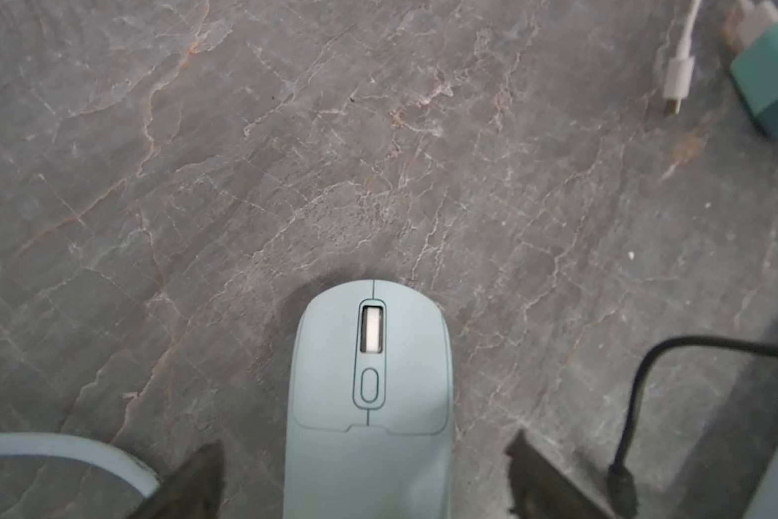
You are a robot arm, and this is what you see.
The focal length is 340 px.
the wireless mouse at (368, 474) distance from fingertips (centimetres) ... 1.2
